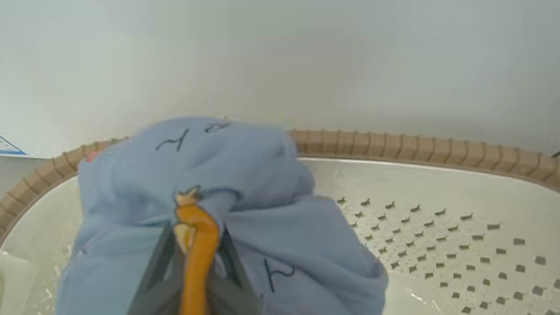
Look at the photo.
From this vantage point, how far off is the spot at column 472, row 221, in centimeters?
20.3 centimeters

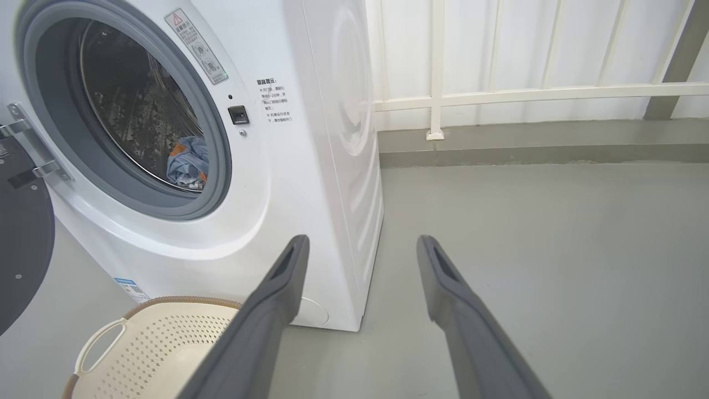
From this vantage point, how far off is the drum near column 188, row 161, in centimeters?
51.8 centimeters

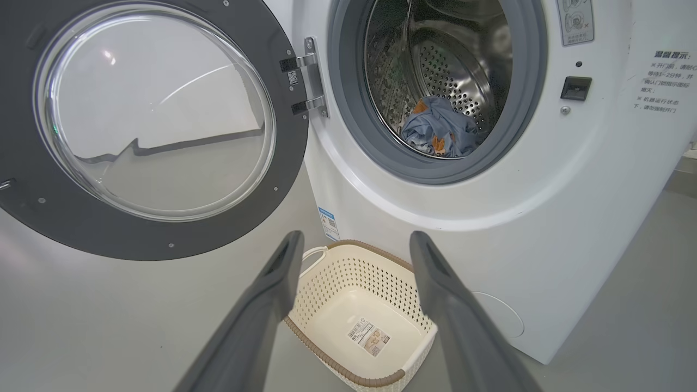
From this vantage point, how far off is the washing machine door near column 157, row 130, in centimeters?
36.7 centimeters

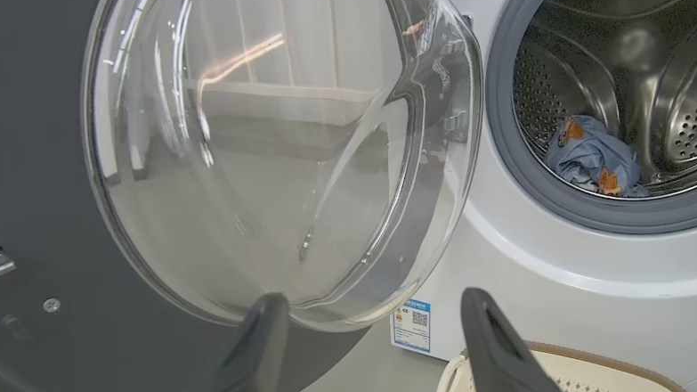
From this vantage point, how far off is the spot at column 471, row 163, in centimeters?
35.6 centimeters

